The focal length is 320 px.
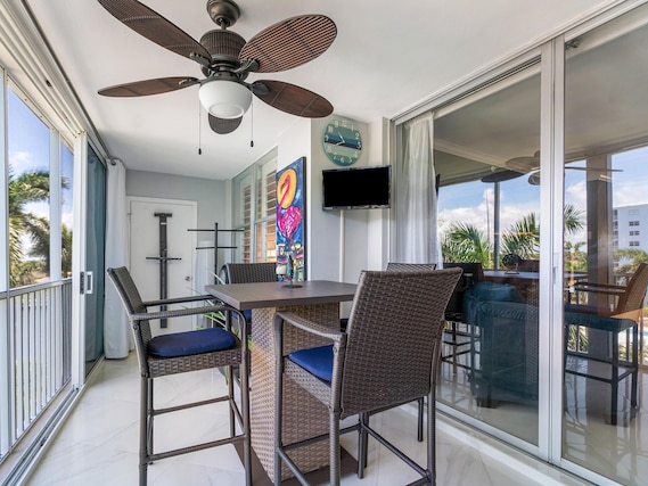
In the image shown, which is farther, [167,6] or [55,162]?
[55,162]

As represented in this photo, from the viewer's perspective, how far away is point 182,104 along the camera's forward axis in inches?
104

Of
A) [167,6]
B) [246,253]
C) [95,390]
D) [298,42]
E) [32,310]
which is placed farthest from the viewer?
[246,253]

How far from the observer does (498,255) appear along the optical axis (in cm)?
224

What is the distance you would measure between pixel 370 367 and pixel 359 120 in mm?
2489

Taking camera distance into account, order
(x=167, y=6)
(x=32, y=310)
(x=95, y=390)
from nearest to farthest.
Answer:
(x=167, y=6)
(x=32, y=310)
(x=95, y=390)

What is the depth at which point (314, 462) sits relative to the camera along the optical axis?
1.76m

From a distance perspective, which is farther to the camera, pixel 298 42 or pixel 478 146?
pixel 478 146

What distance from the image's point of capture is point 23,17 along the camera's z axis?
1.57 meters

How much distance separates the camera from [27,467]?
1.69 meters

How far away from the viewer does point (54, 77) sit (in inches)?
80.7

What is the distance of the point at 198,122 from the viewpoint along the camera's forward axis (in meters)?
3.00

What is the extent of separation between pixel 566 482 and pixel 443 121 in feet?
8.00

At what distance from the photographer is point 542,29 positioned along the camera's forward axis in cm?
185

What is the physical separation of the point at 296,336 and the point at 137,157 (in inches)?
143

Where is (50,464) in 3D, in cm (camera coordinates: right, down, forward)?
(-156, 127, 177)

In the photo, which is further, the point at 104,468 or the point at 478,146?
the point at 478,146

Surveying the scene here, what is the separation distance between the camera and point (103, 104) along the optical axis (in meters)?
2.57

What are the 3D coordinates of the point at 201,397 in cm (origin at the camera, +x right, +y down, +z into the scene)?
(-106, 133, 272)

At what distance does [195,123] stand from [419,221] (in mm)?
2268

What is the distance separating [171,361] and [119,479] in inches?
34.2

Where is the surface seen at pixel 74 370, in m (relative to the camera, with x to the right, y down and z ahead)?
(-2.20, 1.12, 2.74)

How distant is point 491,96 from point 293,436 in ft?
8.31
